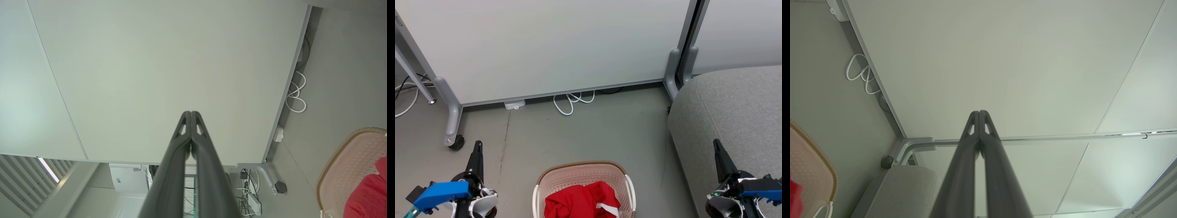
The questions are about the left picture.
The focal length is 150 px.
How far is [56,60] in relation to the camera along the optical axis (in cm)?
66.8

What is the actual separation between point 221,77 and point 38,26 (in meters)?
0.84

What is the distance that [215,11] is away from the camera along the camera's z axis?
577mm

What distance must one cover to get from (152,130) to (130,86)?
0.28 meters

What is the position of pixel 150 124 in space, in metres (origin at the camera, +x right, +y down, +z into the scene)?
(-0.240, 0.098, 0.840)

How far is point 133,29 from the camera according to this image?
2.011 ft

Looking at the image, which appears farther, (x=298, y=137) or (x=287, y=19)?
(x=298, y=137)

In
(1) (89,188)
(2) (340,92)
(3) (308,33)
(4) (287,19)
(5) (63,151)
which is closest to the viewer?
(2) (340,92)

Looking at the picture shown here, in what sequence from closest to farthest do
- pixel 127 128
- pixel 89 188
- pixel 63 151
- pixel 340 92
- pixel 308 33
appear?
pixel 340 92 → pixel 308 33 → pixel 127 128 → pixel 63 151 → pixel 89 188

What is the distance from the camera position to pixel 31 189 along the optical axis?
245.3 centimetres

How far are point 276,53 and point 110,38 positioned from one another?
2.395ft

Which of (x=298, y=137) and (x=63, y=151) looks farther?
(x=63, y=151)

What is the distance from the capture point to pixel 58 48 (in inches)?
25.23

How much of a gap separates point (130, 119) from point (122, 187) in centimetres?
88.4

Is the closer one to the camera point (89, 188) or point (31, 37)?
point (31, 37)

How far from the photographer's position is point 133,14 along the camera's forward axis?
0.59 m

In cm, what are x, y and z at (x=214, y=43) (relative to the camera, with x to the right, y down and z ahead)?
(9.3, -27.2, 63.5)

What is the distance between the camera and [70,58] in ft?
2.18

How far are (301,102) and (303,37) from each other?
0.30 metres

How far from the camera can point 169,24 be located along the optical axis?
603 millimetres

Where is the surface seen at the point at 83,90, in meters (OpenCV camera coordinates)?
(-0.558, -0.082, 0.744)

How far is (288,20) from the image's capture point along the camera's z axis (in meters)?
0.58

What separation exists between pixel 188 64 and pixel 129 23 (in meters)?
0.29
